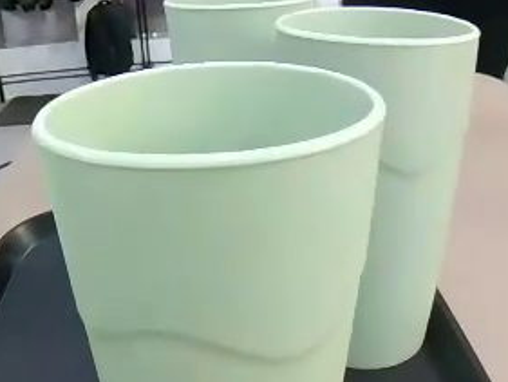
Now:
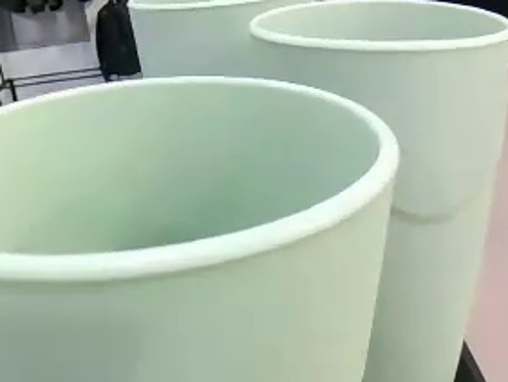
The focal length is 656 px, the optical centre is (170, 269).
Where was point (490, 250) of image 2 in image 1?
[461, 225]
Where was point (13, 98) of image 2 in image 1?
[0, 94]
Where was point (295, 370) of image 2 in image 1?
[333, 210]
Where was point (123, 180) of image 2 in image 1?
[198, 124]
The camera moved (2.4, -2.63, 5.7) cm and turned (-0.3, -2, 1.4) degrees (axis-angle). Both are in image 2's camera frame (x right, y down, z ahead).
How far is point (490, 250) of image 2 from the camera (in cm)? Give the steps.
Same point in image 1: (461, 225)
Lens distortion: too large to triangulate
Depth ≈ 36.6 cm
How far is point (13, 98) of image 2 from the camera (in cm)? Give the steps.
Same point in image 1: (0, 94)
Lens distortion: too large to triangulate
Depth ≈ 420.4 cm
